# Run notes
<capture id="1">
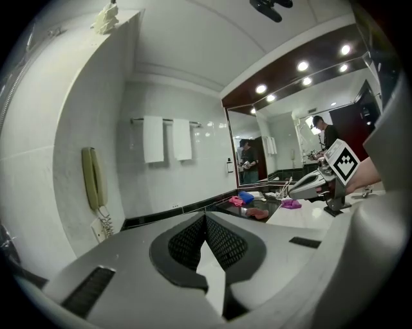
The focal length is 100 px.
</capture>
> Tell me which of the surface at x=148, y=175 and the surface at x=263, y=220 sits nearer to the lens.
the surface at x=263, y=220
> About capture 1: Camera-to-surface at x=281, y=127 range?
177.7 cm
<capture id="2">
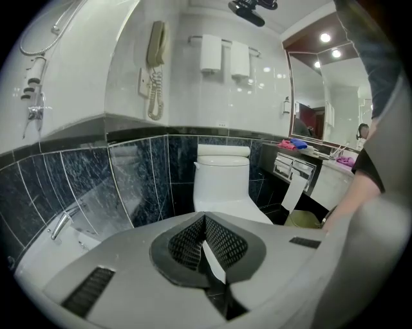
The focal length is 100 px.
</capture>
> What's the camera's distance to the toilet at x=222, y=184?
62.4 cm
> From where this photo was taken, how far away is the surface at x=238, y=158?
66.7 cm
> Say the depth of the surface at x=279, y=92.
65.6 cm
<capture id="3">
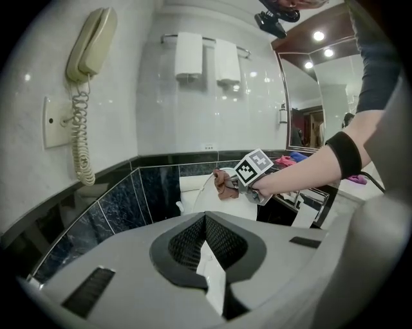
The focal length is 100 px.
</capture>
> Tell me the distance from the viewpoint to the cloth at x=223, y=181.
39.1 cm
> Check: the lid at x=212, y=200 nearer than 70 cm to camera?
yes
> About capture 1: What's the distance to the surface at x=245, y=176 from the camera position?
112.4 cm
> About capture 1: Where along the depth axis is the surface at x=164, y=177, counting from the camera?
72.7 cm
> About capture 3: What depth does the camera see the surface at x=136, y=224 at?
34.0 cm
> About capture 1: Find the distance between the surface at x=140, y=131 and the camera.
65.3 cm
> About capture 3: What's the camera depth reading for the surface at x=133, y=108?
38.9 cm
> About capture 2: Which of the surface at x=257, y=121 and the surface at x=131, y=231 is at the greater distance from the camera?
the surface at x=257, y=121
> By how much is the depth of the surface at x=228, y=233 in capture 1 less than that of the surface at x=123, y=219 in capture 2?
12.4 cm
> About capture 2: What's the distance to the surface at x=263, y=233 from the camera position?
5.6 cm
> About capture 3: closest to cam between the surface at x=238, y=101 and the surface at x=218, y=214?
the surface at x=218, y=214
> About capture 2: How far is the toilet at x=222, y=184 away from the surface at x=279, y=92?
98.7 cm
